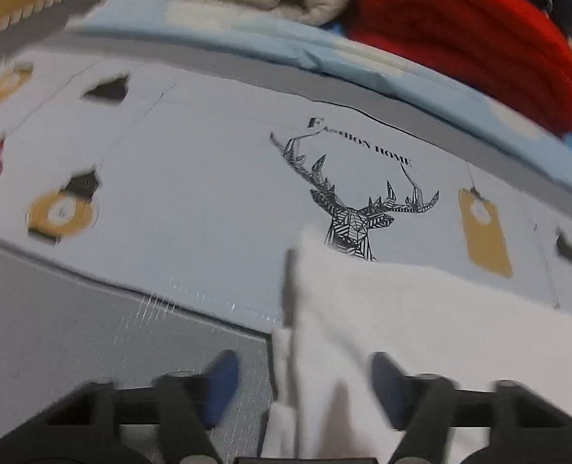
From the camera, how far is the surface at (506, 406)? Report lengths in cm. about 7.2 centimetres
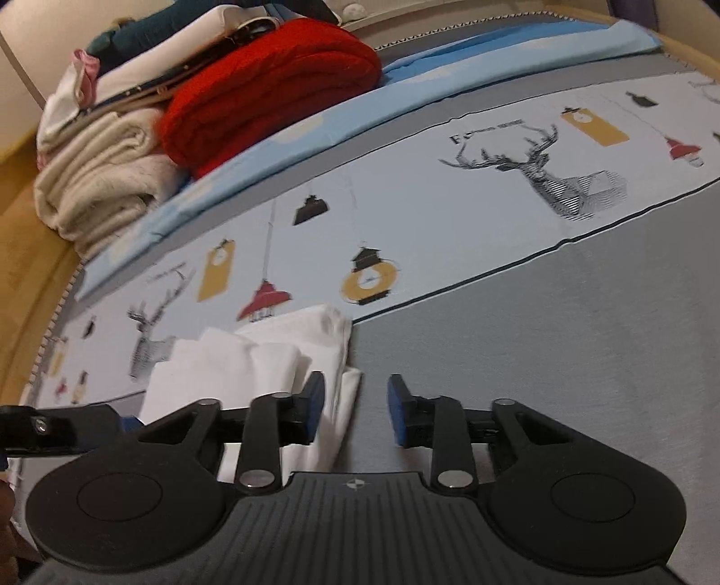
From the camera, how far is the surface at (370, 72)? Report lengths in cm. about 68.9 centimetres
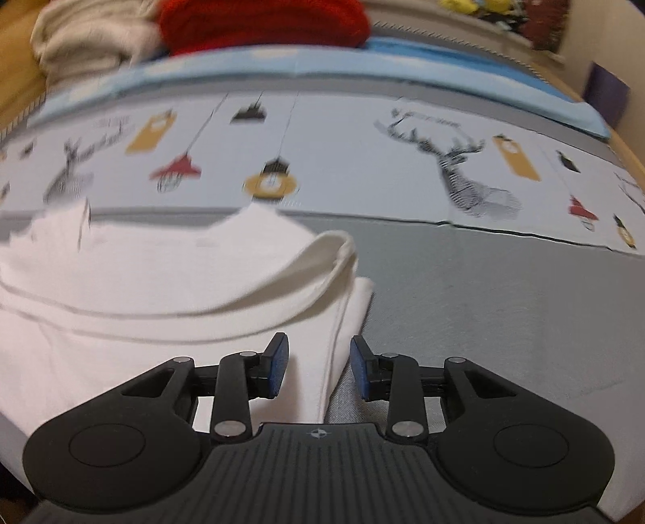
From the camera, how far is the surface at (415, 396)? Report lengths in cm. about 7.1 centimetres
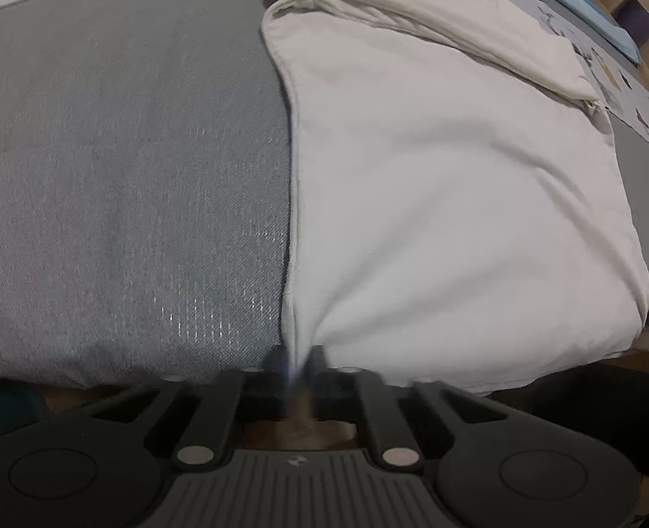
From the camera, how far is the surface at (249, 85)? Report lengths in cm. about 21.6 centimetres
